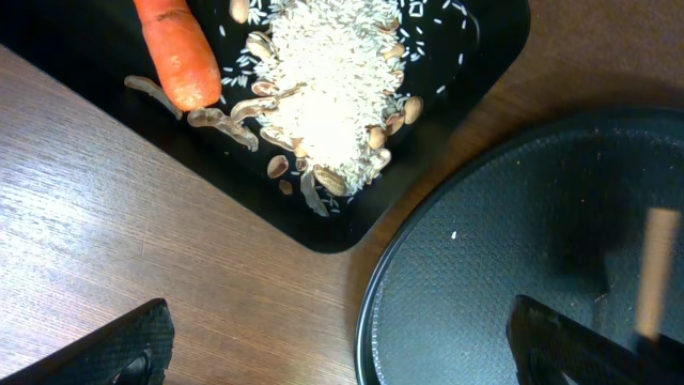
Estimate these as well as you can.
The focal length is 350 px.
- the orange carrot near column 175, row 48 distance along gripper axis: 13.5 cm.
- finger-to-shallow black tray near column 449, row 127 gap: 15.3 cm.
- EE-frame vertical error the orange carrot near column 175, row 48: 6.0 cm up.
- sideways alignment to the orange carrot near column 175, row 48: 9.1 cm left.
